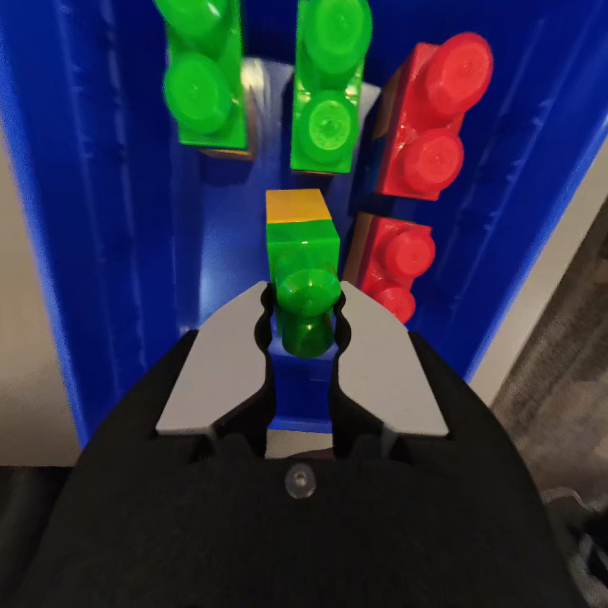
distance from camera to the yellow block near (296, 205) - 133 millimeters
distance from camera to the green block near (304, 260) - 104 millimeters
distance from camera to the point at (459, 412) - 66 millimeters
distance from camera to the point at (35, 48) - 87 millimeters
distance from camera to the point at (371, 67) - 161 millimeters
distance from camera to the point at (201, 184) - 186 millimeters
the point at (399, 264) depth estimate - 135 millimeters
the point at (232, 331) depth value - 92 millimeters
